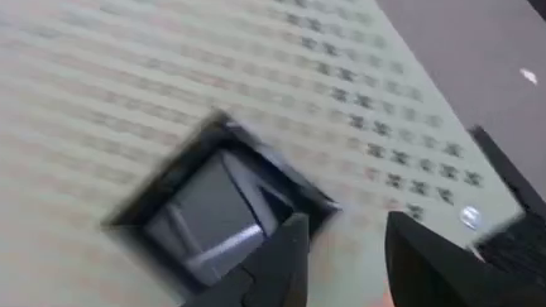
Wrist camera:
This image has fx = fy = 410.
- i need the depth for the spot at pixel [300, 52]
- 20.3 centimetres
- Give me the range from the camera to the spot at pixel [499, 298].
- 5.8 centimetres
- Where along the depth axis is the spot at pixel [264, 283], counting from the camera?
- 6.6 centimetres
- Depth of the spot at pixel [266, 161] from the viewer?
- 16.7 centimetres
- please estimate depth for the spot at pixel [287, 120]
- 19.1 centimetres
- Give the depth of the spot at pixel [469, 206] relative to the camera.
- 17.4 centimetres
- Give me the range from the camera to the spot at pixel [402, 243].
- 8.5 centimetres
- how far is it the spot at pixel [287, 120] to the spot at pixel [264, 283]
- 13.0 centimetres
